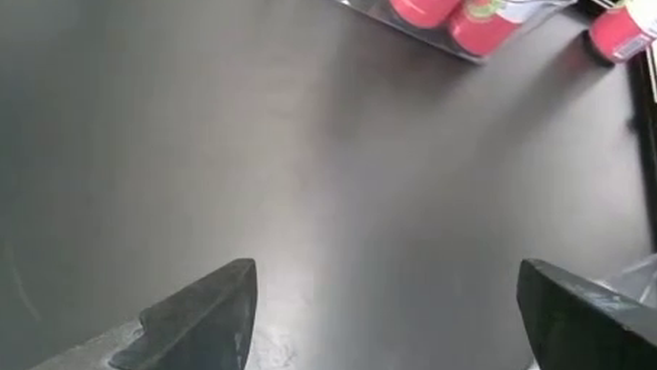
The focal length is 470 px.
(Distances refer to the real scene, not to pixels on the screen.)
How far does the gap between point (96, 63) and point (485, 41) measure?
13.74 inches

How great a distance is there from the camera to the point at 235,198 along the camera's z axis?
0.340 m

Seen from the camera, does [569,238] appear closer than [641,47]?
Yes

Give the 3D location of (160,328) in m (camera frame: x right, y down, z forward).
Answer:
(-0.025, 0.021, 0.070)

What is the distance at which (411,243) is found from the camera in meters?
0.380

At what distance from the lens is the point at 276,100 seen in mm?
387

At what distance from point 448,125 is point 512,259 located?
13.7 cm

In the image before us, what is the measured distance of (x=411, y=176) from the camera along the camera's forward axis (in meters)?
0.408

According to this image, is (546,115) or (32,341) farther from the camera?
(546,115)

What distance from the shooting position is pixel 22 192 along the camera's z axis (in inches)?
11.39

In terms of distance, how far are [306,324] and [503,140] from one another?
0.282m

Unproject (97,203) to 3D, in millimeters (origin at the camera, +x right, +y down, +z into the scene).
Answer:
(-146, 12, 303)

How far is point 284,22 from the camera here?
42.5 centimetres

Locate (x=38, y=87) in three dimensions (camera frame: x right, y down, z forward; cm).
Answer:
(-19.2, -6.4, 31.9)

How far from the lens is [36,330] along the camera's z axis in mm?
263

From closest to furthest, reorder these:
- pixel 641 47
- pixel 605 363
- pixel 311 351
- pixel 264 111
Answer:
1. pixel 605 363
2. pixel 311 351
3. pixel 264 111
4. pixel 641 47

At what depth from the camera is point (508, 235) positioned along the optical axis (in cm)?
42.4

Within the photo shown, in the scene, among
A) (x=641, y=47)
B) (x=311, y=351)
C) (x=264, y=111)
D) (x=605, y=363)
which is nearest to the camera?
(x=605, y=363)

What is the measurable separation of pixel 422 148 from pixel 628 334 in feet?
1.192

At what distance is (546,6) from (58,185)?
420mm

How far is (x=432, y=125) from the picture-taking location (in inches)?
17.43

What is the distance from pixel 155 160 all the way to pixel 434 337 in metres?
0.240

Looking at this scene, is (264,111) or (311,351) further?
(264,111)
